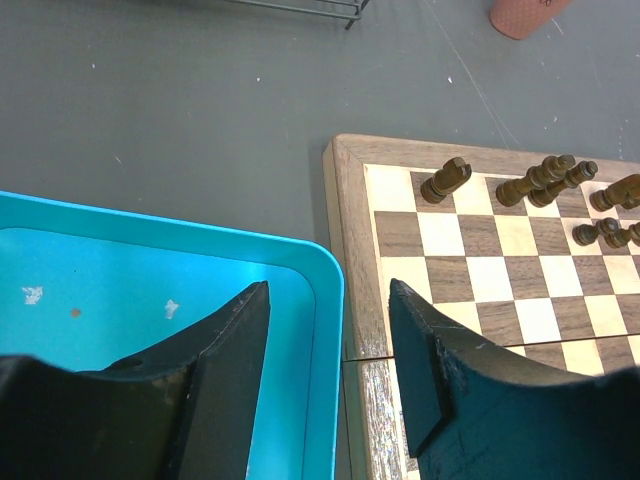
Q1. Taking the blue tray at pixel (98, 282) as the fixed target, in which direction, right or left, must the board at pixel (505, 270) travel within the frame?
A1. Left

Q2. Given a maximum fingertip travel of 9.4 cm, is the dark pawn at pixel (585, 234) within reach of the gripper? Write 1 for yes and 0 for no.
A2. 0

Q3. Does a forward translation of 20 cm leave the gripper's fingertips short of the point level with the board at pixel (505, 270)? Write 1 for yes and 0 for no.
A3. 0

